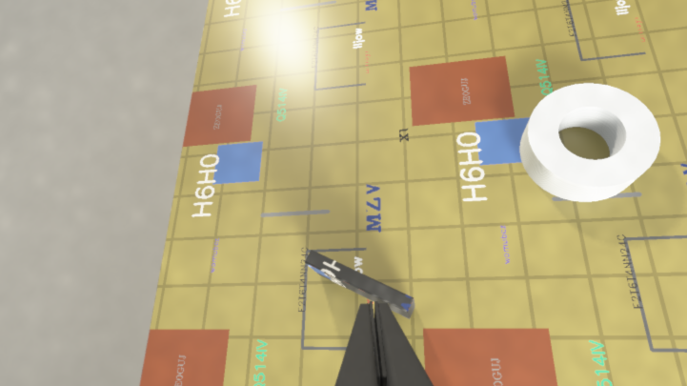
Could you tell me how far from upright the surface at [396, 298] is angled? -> approximately 89 degrees
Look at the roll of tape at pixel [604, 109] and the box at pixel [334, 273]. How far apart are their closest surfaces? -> approximately 4 in
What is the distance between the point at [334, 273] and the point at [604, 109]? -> approximately 7 in
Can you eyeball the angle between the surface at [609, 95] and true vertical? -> approximately 90 degrees
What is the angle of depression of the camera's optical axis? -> approximately 64 degrees
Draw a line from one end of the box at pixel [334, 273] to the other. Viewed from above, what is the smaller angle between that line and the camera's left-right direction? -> approximately 27 degrees
